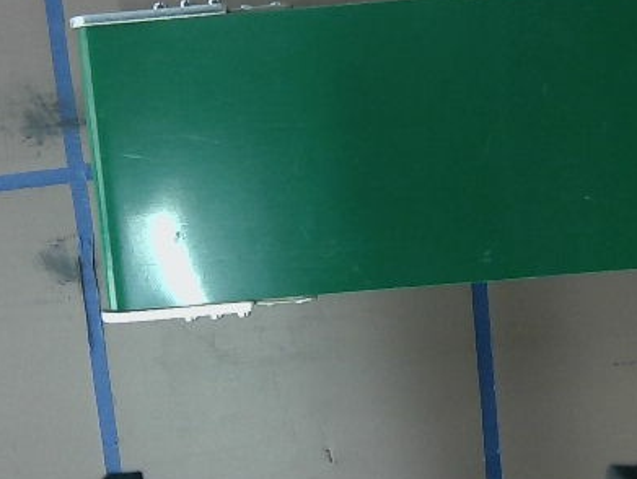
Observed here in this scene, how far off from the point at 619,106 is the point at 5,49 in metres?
0.36

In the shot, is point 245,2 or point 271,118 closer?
point 271,118

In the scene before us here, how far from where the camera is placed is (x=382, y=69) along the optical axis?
1.277ft

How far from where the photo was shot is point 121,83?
38.8 centimetres

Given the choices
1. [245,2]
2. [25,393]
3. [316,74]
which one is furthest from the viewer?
[25,393]

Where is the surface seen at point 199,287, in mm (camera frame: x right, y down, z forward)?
(-63, 25, 401)

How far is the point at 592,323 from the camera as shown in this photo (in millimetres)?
474

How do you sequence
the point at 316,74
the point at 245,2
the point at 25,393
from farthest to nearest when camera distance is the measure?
the point at 25,393
the point at 245,2
the point at 316,74

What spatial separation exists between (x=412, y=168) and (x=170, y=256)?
0.447 feet

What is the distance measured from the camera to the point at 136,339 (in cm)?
47.7

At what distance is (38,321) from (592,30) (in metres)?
0.37

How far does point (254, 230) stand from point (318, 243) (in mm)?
34

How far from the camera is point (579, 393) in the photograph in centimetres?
48.0

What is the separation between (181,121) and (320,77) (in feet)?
0.25

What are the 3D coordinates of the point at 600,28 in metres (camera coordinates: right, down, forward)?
(0.146, -0.110, 0.388)

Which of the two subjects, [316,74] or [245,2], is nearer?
[316,74]

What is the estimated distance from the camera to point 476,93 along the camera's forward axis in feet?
1.28

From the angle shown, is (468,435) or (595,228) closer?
(595,228)

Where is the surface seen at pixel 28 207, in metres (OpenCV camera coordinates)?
(-0.180, -0.020, 0.466)

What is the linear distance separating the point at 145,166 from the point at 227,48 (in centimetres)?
7.5

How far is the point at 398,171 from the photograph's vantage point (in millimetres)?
395

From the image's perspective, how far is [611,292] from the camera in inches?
18.57

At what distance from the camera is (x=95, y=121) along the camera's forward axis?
391 mm
